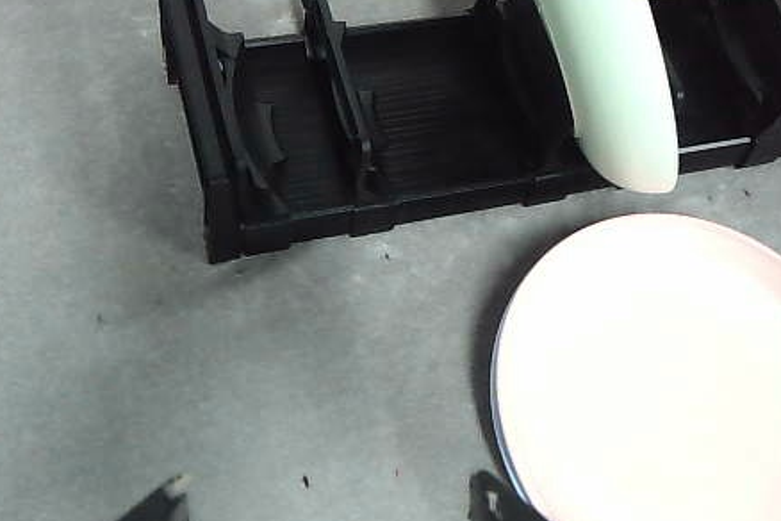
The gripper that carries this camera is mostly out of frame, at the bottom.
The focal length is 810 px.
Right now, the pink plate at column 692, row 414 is 33.4 cm from the gripper tips.
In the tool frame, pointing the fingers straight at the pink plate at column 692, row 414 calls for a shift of 17.9 cm to the right and 12.1 cm down.
